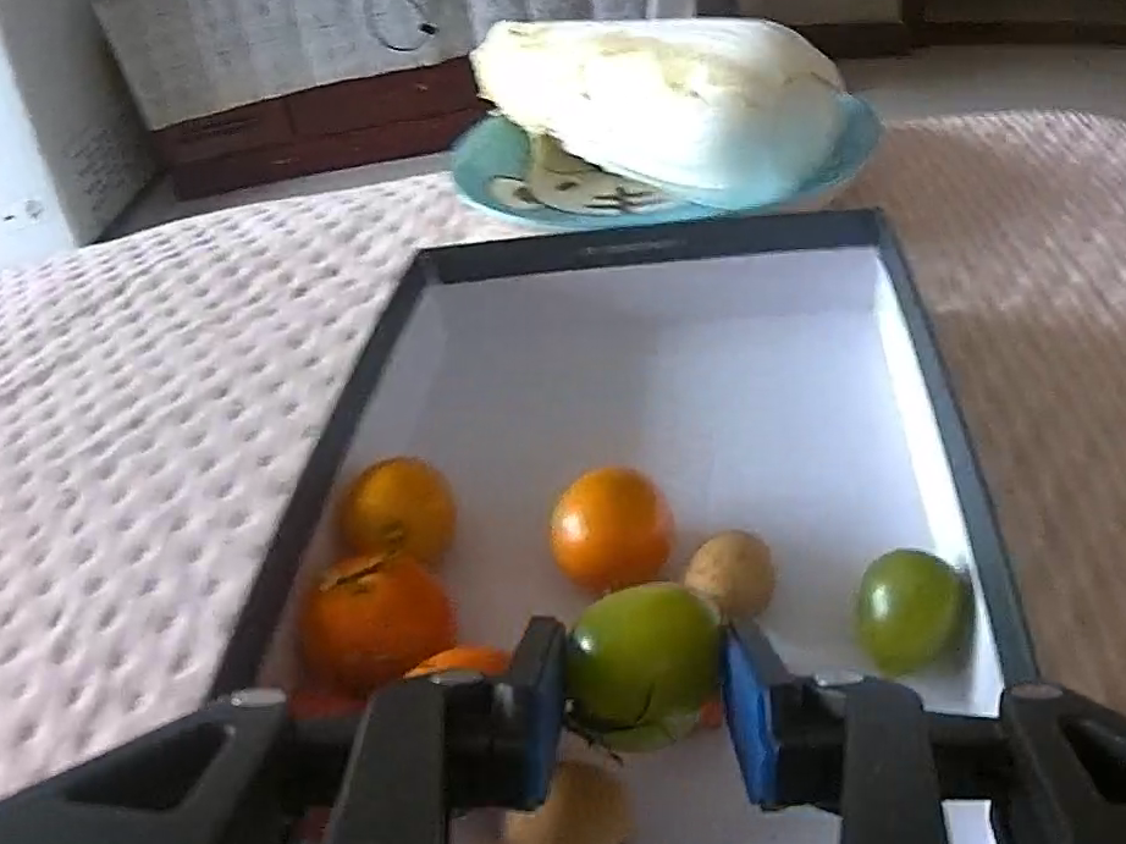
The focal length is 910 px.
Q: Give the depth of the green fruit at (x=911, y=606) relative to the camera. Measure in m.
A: about 0.198 meters
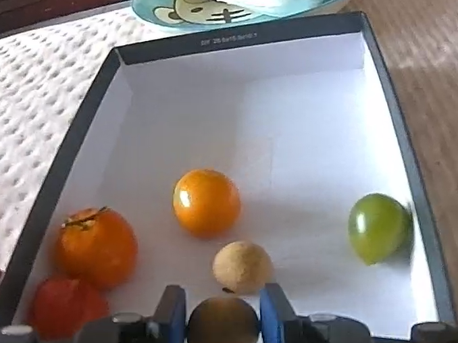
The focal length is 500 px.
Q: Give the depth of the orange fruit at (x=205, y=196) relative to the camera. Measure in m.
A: about 0.227 meters
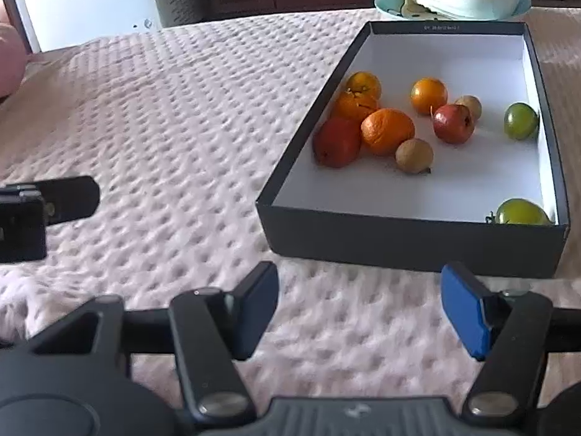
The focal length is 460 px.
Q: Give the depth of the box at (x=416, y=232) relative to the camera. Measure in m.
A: about 0.239 meters
